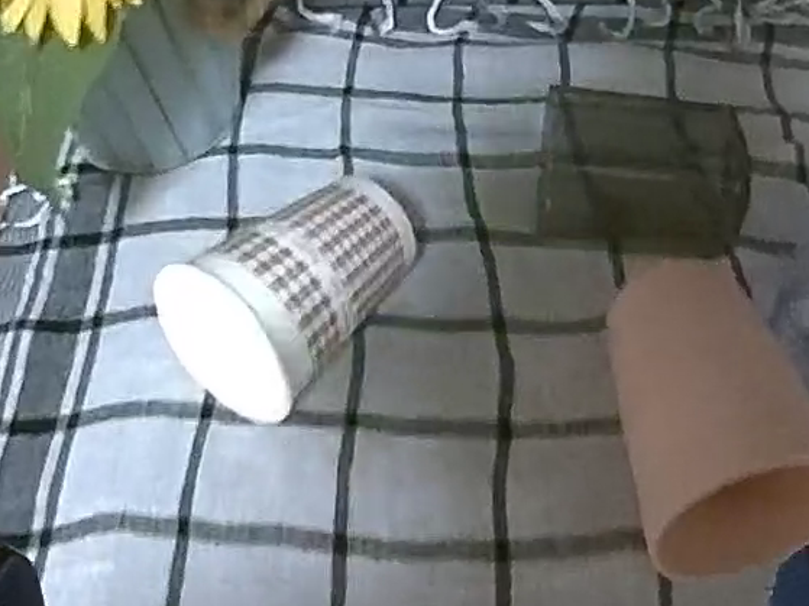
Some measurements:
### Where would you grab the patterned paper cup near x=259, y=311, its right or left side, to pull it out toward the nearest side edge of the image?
Left.

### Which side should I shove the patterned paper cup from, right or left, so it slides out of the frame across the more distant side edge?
Left.

